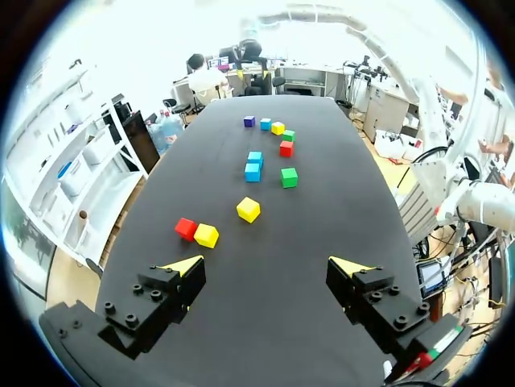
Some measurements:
Estimate depth: the blue cube near <253, 169>.
Around 37.2 cm.

Looking at the picture, what's the actual width of the yellow cube near <247, 209>?
Around 4.0 cm.

Which has the larger depth value, the green cube near <288, 173> or the red cube near <187, 227>?
The green cube.

What is the distance between the camera and the yellow cube near <247, 209>?
Around 30.5 cm.

Please give distance of the red cube near <187, 227> from the yellow cube near <247, 209>.
Around 11.8 cm.

